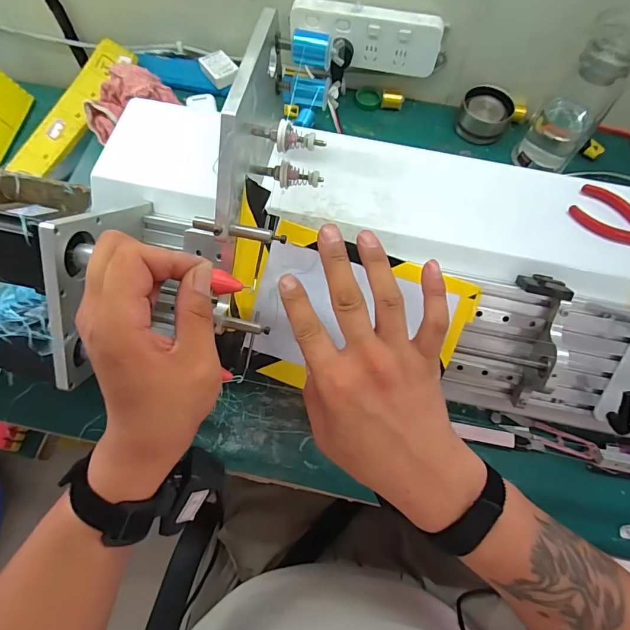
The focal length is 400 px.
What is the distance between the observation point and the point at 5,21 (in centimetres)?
70.5

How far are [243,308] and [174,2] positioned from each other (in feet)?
1.76

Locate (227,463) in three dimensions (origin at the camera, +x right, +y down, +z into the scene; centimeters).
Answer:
(-9.2, 15.6, 42.3)

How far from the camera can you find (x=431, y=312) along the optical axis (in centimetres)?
28.3

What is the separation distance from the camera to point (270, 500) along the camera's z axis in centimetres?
52.0

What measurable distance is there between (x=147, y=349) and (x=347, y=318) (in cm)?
13.1

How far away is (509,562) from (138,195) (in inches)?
17.78

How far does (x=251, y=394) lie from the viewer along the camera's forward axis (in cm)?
45.9

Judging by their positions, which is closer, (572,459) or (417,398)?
(417,398)

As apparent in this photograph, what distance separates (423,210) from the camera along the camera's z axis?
1.315 feet

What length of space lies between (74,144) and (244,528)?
0.62 m

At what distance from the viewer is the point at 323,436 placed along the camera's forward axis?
30.4 centimetres

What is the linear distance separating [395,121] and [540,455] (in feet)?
1.68

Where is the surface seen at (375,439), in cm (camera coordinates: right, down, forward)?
(4.2, 8.6, 27.6)

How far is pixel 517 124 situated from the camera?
2.058ft

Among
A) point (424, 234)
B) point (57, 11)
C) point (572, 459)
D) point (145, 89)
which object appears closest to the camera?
point (424, 234)

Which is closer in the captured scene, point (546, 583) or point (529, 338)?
point (546, 583)

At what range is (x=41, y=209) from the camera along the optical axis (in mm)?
318

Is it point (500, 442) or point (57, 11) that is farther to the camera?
point (57, 11)

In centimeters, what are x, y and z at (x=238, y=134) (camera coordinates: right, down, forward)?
(-5.5, -13.1, 29.2)

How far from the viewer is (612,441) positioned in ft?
1.46

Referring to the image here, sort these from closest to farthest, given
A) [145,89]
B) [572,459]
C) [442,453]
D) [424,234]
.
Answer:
[442,453] → [424,234] → [572,459] → [145,89]

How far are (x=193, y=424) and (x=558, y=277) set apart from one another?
0.35 meters
